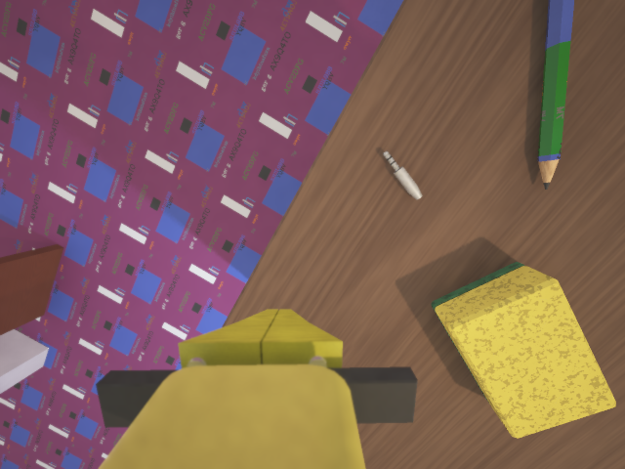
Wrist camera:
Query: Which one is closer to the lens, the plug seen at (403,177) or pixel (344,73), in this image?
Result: the plug seen at (403,177)
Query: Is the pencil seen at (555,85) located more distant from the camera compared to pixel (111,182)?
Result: no
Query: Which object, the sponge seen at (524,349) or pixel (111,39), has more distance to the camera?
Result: pixel (111,39)
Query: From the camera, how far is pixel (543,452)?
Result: 7.5 inches
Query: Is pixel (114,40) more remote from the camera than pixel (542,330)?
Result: yes
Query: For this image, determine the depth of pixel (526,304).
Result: 5.2 inches
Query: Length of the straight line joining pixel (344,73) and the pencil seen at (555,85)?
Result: 32.2 inches
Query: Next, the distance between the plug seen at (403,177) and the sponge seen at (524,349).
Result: 4.9 inches
